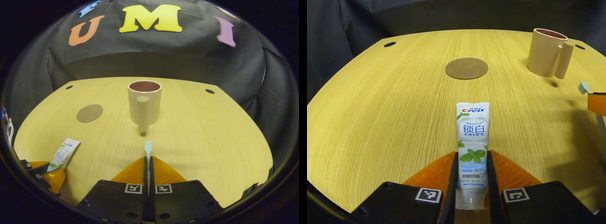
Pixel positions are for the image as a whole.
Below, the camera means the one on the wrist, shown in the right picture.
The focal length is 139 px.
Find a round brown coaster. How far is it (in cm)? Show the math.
Position in the image: (466, 68)
Edges: (445, 68), (488, 68)
Span in pixels = 488 - 445 = 43 px
Actual span ≈ 8.5 cm
Distance from the camera = focal length * actual span / span in pixels = 139 * 8.5 / 43 = 27.5 cm
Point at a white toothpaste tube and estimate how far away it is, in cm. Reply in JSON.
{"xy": [471, 142], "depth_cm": 12.9}
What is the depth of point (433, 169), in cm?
10.1
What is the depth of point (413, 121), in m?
0.173
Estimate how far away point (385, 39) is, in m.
0.486
